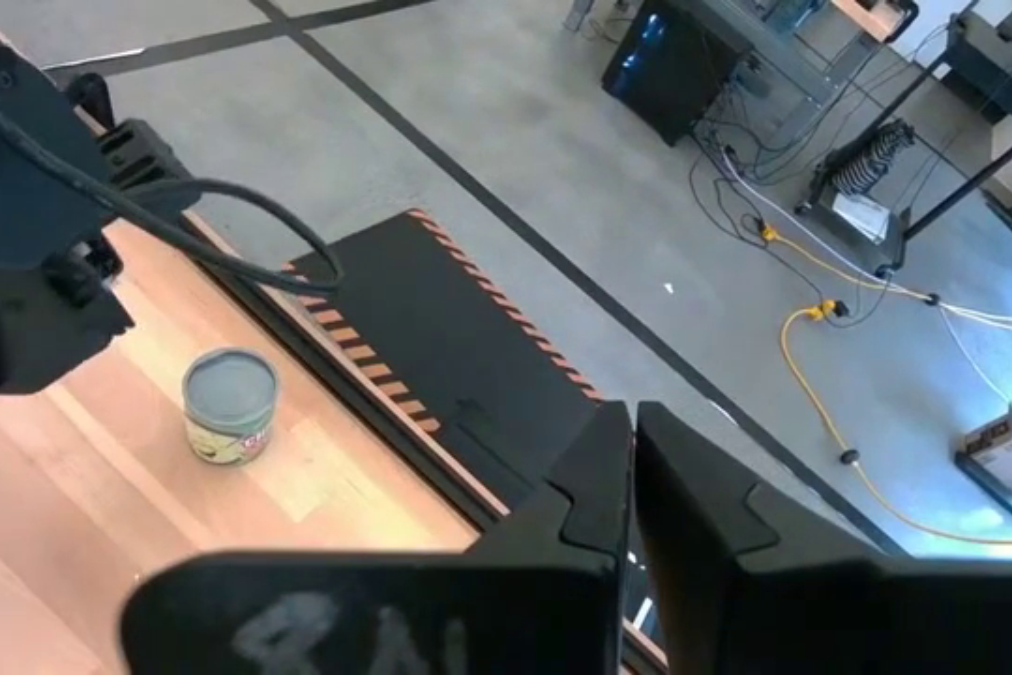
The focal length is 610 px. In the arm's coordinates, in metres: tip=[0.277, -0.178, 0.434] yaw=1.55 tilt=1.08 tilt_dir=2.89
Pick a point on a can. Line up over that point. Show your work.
Can: at (231, 381)
Spot straight below the gripper: below the image
Error right in the image ≈ -0.130 m
Error up in the image ≈ 0.197 m
Image right, in the arm's axes = (cos(yaw), sin(yaw)) = (cos(1.55), sin(1.55)) = (0.021, 1.000)
Image up, in the arm's axes = (-sin(yaw), cos(yaw)) = (-1.000, 0.021)
Move = error right × image right + error up × image up = -0.130 × (0.021, 1.000) + 0.197 × (-1.000, 0.021) = (-0.200, -0.126) m
Target = tip + move = (0.277, -0.178) + (-0.200, -0.126) = (0.077, -0.304) m
Length of the move = √((-0.200)² + (-0.126)²) = 0.236 m
Already lined up (within 0.02 m)? 0.236 ≥ 0.02, so no
